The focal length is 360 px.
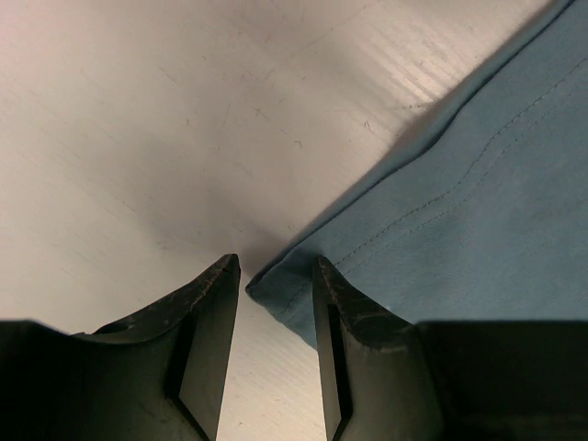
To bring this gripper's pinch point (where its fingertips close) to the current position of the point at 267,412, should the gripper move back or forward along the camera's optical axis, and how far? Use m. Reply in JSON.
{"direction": "forward", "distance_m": 0.032}

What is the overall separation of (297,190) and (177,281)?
0.068 meters

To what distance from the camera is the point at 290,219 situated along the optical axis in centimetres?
14.1

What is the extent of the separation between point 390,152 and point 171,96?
81mm

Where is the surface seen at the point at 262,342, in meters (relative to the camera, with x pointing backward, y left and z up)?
(-0.166, 0.011, -0.054)

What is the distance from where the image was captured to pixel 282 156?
0.133 metres

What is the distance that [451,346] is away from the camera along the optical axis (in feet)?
0.109

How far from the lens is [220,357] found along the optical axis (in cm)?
11.4

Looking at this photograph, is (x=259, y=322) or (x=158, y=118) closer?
(x=158, y=118)

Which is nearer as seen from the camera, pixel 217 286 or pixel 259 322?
pixel 217 286

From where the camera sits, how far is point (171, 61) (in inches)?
4.91

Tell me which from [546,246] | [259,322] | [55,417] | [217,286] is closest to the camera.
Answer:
[55,417]

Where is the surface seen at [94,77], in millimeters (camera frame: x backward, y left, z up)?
(-130, 70, 53)

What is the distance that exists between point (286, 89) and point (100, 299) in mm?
127

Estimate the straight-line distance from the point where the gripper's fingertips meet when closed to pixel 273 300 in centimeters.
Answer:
1.8

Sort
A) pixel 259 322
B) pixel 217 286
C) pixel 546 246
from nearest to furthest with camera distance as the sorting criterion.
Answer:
pixel 217 286
pixel 546 246
pixel 259 322

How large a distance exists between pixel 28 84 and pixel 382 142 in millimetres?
133

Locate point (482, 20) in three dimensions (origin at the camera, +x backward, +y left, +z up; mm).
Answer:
(-109, -60, 62)

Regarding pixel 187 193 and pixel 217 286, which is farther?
pixel 187 193

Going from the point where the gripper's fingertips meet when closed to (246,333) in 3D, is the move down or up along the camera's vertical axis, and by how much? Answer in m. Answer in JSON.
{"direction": "down", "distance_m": 0.033}

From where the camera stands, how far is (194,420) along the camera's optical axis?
8.4cm

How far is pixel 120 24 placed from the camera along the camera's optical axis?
0.402 feet

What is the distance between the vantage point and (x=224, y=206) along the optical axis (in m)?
0.142

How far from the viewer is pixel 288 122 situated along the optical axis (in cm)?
12.8

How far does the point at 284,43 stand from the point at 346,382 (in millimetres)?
104

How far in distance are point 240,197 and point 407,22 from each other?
0.082 metres

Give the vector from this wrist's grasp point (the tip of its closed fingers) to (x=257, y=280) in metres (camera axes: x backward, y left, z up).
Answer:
(-0.003, 0.007, -0.007)
